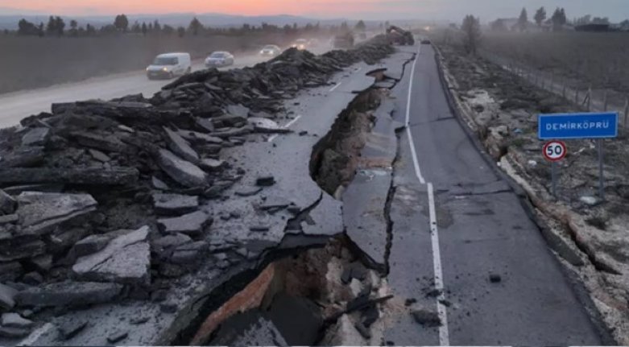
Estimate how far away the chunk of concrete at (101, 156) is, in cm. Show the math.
Edges: (88, 151), (110, 159)
Physical span ≈ 40.1 cm
Span in the image = √((110 − 88)² + (159 − 151)²) = 23 px
Focal length ≈ 520 px
Depth = focal length × physical span / span in the image = 520 × 40.1 / 23 = 906.6 cm
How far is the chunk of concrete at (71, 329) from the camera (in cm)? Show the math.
Edges: (60, 338), (86, 320)
Physical span ≈ 31.2 cm
Span in the image = √((86 − 60)² + (338 − 320)²) = 32 px
Depth = focal length × physical span / span in the image = 520 × 31.2 / 32 = 507.0 cm
